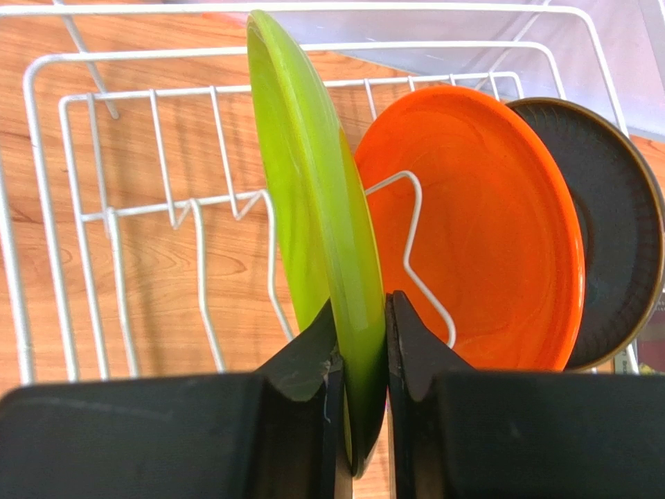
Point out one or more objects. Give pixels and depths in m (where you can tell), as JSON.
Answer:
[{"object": "dark plate", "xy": [616, 240], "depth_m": 0.179}, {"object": "lime green plate", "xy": [309, 207]}]

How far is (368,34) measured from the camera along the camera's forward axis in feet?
0.948

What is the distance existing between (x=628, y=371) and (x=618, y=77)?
0.695 feet

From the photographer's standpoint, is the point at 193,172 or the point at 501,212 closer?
the point at 501,212

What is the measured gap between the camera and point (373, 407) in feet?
0.323

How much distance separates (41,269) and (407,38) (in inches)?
9.95

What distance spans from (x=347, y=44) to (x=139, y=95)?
13.0 cm

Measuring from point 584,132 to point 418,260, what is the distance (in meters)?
0.093

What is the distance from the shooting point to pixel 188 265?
25.5 cm

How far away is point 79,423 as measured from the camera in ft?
0.111

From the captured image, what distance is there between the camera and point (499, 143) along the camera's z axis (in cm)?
15.9

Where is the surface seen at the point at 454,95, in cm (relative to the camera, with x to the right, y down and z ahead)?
(4.8, -6.0, 17.0)

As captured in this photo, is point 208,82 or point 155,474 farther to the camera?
point 208,82

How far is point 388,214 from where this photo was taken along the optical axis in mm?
203

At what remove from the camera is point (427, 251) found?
0.634 ft

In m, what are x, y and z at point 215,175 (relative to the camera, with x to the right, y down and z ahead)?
(-0.067, -0.043, 0.266)

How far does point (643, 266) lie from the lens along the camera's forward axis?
0.566 feet

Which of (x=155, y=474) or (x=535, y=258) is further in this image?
(x=535, y=258)
